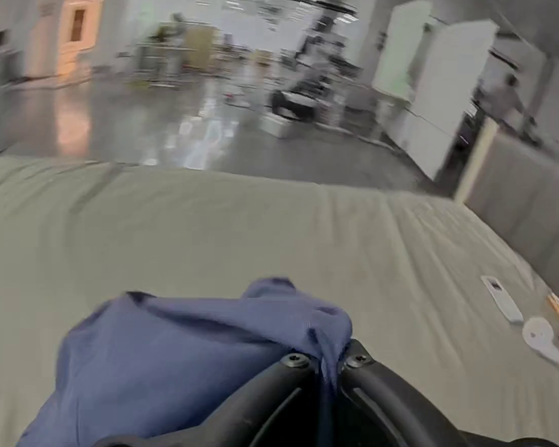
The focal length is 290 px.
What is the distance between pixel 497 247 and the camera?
738 mm

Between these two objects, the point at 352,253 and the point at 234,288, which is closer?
the point at 234,288

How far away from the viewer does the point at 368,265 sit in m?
0.62

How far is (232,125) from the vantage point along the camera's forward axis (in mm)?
3298

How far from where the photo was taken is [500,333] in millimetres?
455

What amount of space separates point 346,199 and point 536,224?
61.9 cm

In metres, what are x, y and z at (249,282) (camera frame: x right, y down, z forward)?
(-0.058, 0.109, 0.528)

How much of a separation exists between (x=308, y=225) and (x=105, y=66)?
678.0 centimetres

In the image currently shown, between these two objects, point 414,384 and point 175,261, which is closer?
point 414,384

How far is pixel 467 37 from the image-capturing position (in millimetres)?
1972

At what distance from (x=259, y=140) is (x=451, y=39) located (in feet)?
7.75

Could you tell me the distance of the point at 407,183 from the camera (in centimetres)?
249.3

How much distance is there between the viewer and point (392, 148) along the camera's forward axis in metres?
3.54

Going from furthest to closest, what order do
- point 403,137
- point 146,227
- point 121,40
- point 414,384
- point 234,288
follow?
point 121,40 > point 403,137 > point 146,227 > point 234,288 > point 414,384

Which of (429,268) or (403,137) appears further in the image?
(403,137)

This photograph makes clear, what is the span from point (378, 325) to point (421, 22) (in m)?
4.06

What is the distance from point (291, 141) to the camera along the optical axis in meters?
3.05

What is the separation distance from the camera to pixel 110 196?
2.292 ft

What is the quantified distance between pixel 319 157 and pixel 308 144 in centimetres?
39.4

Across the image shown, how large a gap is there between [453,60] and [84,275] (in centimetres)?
322.1

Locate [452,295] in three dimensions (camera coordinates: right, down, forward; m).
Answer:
(0.378, 0.166, 0.552)

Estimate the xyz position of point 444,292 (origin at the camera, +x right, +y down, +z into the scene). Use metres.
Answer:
(0.359, 0.158, 0.558)

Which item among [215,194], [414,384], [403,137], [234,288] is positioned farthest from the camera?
[403,137]
